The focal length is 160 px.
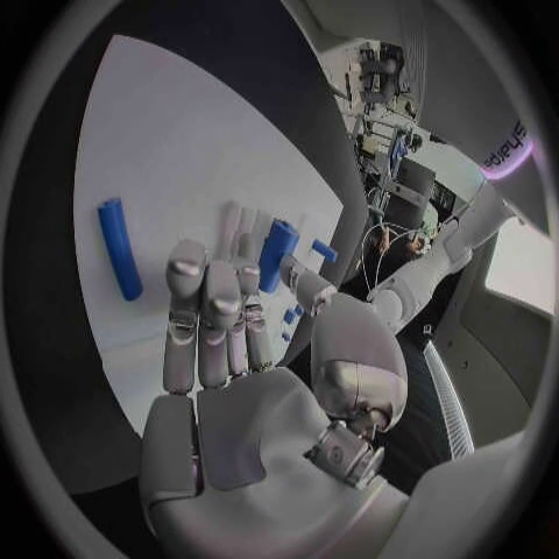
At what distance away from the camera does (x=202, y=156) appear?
0.09m

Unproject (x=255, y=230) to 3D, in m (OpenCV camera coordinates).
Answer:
(-0.021, -0.041, 0.162)

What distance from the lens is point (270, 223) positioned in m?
0.17

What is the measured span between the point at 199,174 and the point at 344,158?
0.26m

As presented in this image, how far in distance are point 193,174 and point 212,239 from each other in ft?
0.16

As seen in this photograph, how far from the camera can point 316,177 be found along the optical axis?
20.3cm

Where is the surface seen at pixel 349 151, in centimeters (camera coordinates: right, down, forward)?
(14.5, -19.8, 24.8)

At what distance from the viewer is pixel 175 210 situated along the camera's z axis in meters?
0.10

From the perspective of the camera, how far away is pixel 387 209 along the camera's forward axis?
3.443ft

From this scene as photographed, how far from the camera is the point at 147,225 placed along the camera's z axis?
3.32 inches

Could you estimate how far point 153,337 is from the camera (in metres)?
0.12

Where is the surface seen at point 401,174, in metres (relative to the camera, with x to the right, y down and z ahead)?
(1.014, -0.677, 0.915)

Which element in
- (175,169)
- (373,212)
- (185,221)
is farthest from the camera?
(373,212)

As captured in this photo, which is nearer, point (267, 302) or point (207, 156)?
point (207, 156)

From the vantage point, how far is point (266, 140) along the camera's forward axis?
0.406ft

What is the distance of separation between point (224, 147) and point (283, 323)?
0.927 feet

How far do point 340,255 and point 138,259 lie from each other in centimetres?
48.7

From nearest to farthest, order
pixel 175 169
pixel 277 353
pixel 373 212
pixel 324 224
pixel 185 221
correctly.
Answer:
1. pixel 175 169
2. pixel 185 221
3. pixel 324 224
4. pixel 277 353
5. pixel 373 212

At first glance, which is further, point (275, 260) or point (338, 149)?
point (338, 149)

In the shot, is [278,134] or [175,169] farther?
[278,134]

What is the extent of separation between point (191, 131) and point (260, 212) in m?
0.09

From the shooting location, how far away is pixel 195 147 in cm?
8.6

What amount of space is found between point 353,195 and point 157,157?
406 mm
